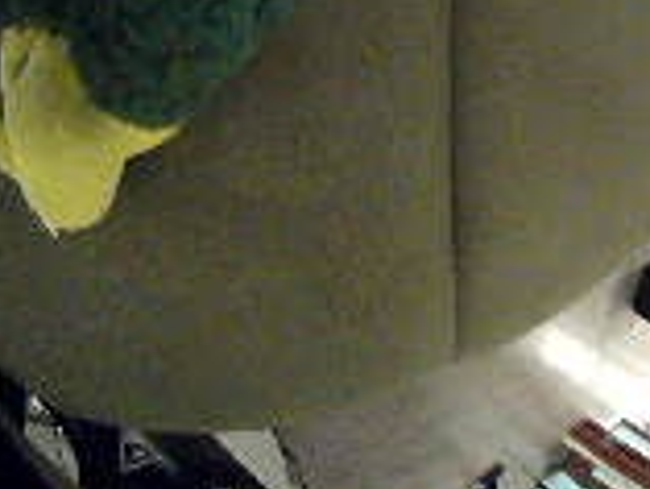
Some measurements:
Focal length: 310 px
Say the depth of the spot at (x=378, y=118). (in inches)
6.6 inches
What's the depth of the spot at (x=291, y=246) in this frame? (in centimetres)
19.9 centimetres
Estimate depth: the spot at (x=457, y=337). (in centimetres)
27.2 centimetres
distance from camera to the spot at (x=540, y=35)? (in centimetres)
14.8 centimetres
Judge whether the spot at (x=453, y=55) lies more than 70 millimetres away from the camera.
yep
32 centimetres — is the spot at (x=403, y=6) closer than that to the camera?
yep
